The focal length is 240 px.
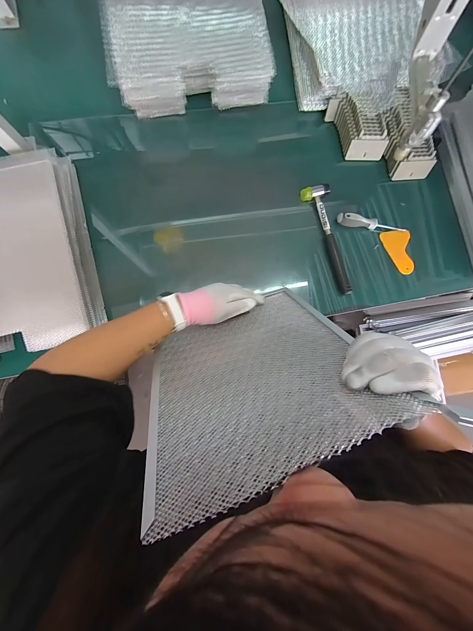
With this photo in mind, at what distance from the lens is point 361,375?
0.24 meters

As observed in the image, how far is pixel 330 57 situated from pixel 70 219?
0.60 metres

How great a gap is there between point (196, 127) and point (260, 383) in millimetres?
618

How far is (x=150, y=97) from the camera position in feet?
1.45

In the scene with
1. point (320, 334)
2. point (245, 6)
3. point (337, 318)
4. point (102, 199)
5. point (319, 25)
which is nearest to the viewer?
point (320, 334)

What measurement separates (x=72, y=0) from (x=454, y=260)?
106.4 centimetres

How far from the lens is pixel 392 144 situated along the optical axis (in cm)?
53.2

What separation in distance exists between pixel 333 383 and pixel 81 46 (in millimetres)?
896

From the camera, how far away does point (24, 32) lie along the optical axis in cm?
51.6

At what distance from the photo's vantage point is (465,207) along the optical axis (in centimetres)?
52.5

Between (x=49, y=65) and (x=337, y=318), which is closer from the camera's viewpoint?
(x=49, y=65)

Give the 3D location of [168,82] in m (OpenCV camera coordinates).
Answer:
(-0.122, -0.419, 0.433)

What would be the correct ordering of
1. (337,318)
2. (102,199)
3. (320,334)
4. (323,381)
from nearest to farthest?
(323,381) < (320,334) < (102,199) < (337,318)

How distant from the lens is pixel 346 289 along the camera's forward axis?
0.51 metres

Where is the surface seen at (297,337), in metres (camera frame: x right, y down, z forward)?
(0.091, 0.032, 0.357)

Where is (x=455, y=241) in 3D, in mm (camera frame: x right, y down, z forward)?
(516, -173, 565)

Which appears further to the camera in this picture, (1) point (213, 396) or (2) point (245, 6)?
(2) point (245, 6)

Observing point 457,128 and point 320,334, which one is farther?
point 457,128

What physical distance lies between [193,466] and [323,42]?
0.78 metres

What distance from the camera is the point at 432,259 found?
2.034 feet

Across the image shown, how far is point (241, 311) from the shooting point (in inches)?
16.45

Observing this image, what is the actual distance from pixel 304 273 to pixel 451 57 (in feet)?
2.61

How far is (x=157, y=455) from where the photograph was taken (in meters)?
0.25
